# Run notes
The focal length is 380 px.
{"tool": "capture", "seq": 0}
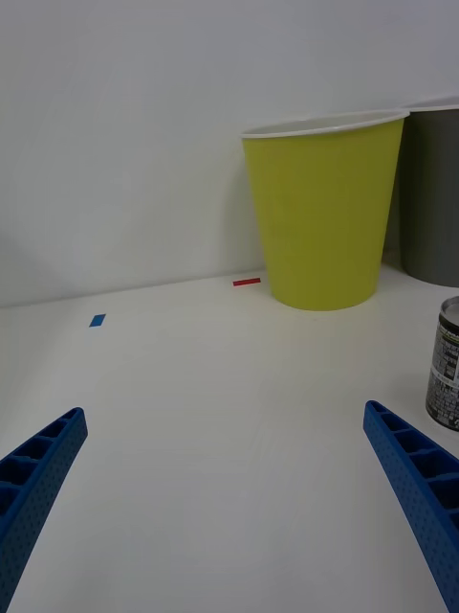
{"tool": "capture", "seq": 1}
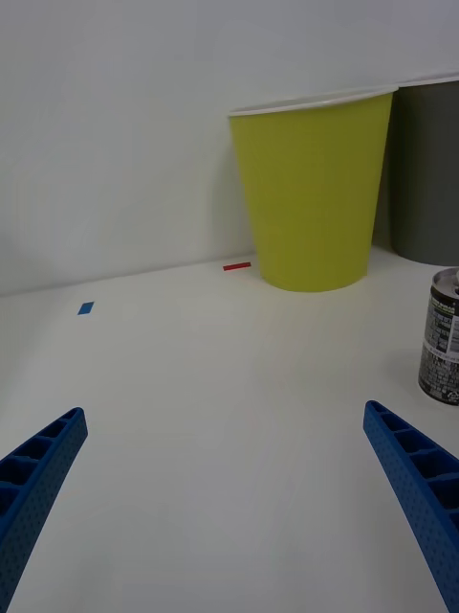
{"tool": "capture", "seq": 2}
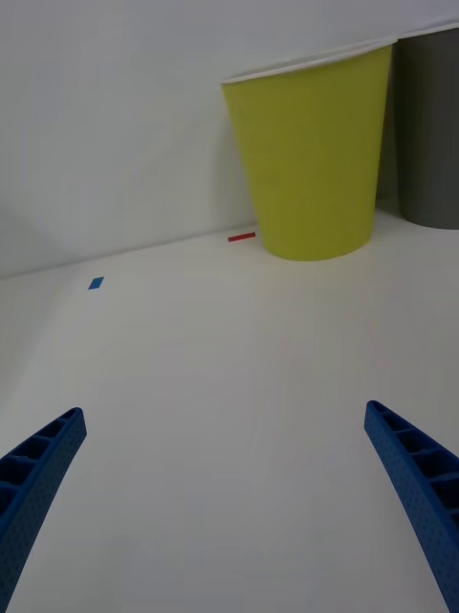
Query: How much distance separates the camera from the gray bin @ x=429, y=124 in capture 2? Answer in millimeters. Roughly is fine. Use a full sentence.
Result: Seen from the camera, the gray bin @ x=429, y=124 in capture 2 lies at a depth of 440mm.
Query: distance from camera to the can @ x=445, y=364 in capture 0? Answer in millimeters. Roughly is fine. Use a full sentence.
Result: The distance from the camera to the can @ x=445, y=364 in capture 0 is 290mm.
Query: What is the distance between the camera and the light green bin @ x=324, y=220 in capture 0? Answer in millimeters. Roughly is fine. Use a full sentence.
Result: The depth at the light green bin @ x=324, y=220 in capture 0 is 444mm.
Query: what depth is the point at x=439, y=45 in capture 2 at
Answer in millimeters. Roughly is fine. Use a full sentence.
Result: Seen from the camera, the point at x=439, y=45 in capture 2 lies at a depth of 385mm.
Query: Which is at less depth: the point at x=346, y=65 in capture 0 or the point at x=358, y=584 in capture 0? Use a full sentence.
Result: Between the point at x=346, y=65 in capture 0 and the point at x=358, y=584 in capture 0, the lens is nearest to the point at x=358, y=584 in capture 0.
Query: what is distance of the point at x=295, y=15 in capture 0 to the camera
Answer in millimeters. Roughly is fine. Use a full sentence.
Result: In camera coordinates, the point at x=295, y=15 in capture 0 has a depth of 495mm.
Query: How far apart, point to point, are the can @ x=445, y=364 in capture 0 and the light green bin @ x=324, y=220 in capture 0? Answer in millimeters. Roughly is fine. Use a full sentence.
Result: In the real scene, the can @ x=445, y=364 in capture 0 and the light green bin @ x=324, y=220 in capture 0 are separated by 220mm, point to point.
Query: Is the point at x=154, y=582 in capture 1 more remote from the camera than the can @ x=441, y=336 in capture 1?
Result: no
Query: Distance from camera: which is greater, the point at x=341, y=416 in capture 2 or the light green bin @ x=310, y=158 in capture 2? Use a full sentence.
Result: Of the point at x=341, y=416 in capture 2 and the light green bin @ x=310, y=158 in capture 2, the one farther from the camera is the light green bin @ x=310, y=158 in capture 2.
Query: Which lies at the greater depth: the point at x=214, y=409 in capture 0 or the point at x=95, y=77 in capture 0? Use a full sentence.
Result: Of the pair the point at x=214, y=409 in capture 0 and the point at x=95, y=77 in capture 0, the one farther out is the point at x=95, y=77 in capture 0.
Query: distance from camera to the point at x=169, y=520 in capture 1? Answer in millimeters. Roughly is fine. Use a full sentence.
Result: The range from the camera to the point at x=169, y=520 in capture 1 is 253mm.
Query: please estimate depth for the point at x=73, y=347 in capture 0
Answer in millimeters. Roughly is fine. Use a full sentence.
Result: In camera coordinates, the point at x=73, y=347 in capture 0 has a depth of 527mm.
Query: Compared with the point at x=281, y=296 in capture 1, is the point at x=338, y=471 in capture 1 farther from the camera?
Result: no
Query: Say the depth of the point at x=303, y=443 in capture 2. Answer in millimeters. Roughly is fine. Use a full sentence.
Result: The estimated depth of the point at x=303, y=443 in capture 2 from the camera is 274mm.
